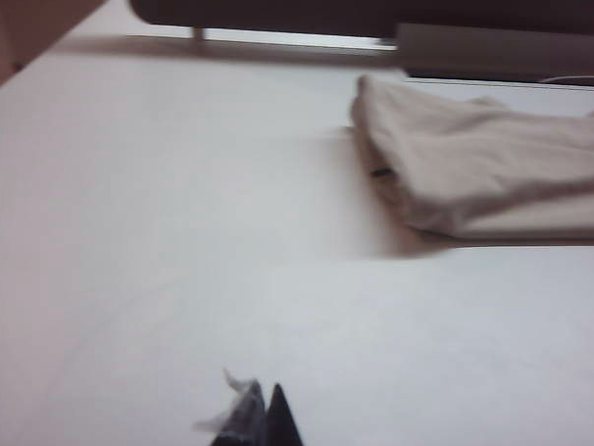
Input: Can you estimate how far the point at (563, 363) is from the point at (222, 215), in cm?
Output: 25 cm.
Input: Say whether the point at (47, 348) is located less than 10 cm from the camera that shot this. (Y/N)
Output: N.
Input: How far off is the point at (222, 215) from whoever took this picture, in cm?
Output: 35 cm.
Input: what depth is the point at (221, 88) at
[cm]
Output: 57 cm.
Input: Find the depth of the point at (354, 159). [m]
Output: 0.44 m.
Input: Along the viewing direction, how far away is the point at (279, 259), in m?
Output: 0.32 m.
